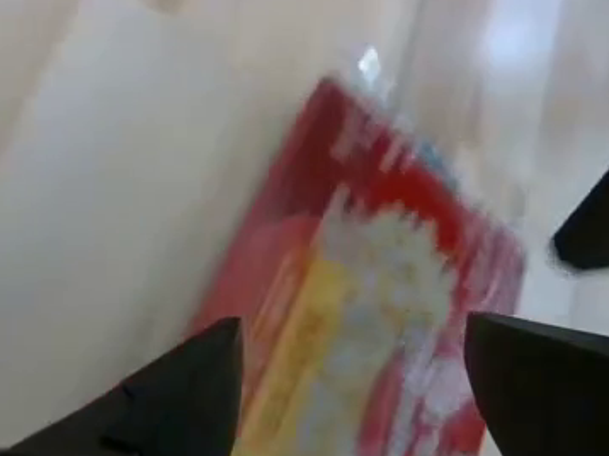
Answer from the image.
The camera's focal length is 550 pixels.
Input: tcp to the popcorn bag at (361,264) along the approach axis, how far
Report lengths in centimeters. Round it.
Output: around 7 centimeters
